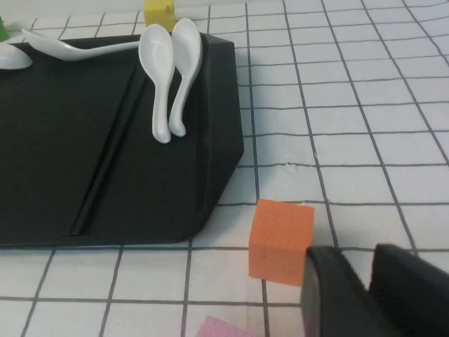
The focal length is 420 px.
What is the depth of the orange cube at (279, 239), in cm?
26.2
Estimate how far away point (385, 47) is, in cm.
45.7
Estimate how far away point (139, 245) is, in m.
0.297
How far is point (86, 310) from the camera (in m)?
0.265
